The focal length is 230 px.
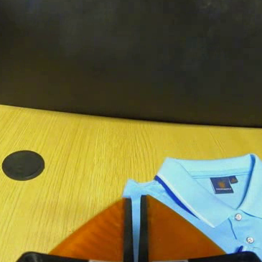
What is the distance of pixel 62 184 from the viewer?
0.733ft

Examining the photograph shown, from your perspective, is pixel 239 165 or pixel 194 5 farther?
pixel 239 165

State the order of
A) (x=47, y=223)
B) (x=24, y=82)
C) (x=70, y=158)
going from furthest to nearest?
(x=24, y=82) > (x=70, y=158) > (x=47, y=223)

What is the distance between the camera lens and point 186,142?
315mm

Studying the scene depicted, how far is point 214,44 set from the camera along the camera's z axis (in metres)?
0.266

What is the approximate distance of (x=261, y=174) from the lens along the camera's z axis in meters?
0.262

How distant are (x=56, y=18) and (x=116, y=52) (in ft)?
0.295

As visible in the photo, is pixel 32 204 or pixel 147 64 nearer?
pixel 32 204

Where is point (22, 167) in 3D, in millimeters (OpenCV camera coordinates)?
(-118, 48, 230)

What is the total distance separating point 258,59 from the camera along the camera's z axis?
0.919 ft

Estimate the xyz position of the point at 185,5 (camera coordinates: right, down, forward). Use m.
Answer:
(0.065, -0.169, 0.230)

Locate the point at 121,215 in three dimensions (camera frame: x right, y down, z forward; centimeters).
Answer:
(-0.6, 5.5, 12.3)

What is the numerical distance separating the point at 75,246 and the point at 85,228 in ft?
0.055

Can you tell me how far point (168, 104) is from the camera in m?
0.328

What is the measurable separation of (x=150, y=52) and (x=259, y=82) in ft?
0.593

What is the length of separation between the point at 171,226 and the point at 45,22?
0.272 meters

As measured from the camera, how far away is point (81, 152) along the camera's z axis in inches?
10.56

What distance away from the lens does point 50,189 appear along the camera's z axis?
0.215 m

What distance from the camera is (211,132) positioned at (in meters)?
0.343

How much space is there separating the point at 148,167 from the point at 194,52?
0.174 metres

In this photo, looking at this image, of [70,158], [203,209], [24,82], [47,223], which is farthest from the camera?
[24,82]

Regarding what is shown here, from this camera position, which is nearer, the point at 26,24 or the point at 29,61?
the point at 26,24

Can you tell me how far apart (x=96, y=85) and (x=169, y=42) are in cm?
11.7
